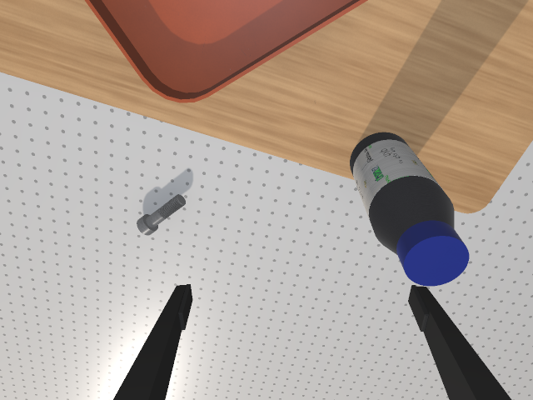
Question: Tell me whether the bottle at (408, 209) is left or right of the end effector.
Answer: right

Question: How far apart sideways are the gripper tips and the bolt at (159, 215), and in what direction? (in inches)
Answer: Best guess: 3.9 in to the left.

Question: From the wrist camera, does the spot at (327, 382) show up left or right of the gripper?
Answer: From what I can see, right.

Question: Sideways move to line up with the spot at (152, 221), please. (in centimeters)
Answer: Just about 10.4 cm to the left.

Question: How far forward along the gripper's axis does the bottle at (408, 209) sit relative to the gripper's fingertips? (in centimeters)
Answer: Looks like 5.6 cm.

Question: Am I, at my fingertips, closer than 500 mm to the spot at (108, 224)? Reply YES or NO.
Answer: YES

